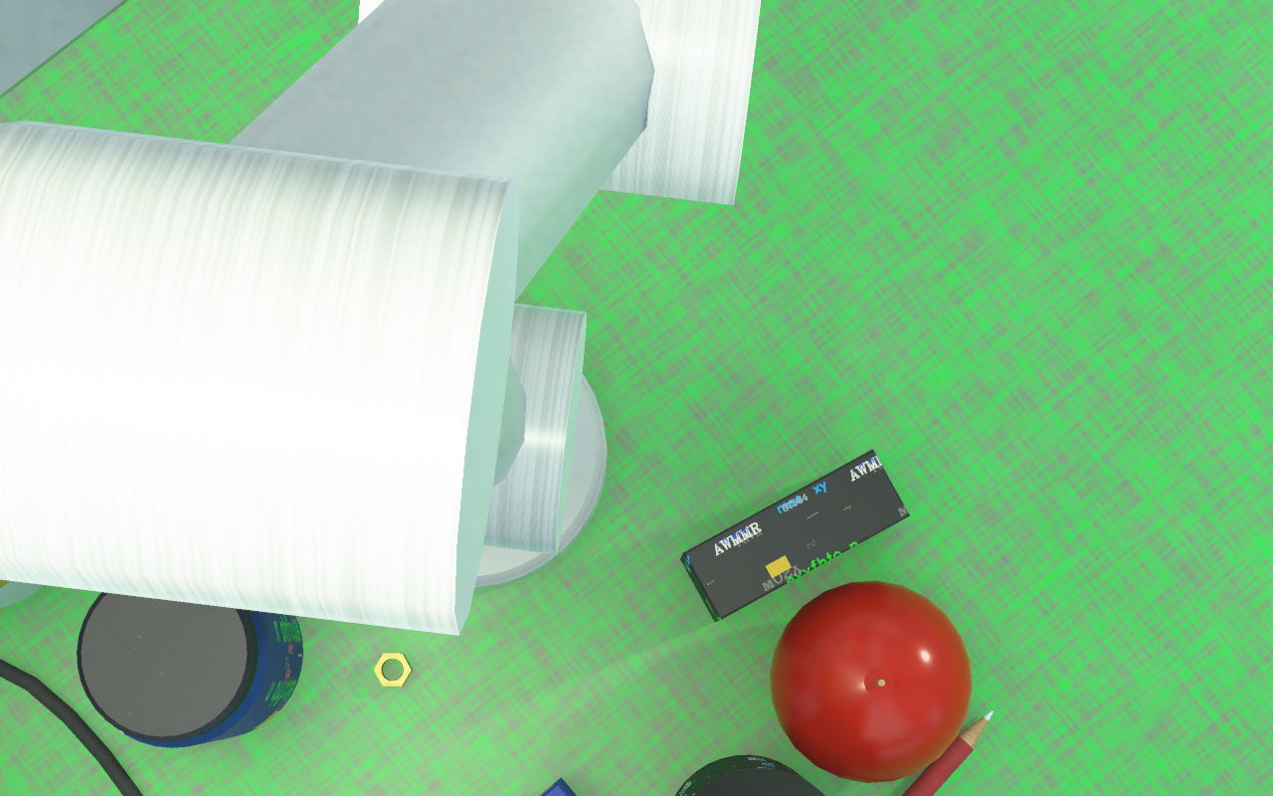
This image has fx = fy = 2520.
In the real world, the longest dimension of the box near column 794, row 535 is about 3.2 inches.
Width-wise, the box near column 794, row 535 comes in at 1.1 inches.
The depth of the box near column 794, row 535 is 36.8 inches.
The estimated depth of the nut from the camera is 39.0 inches.
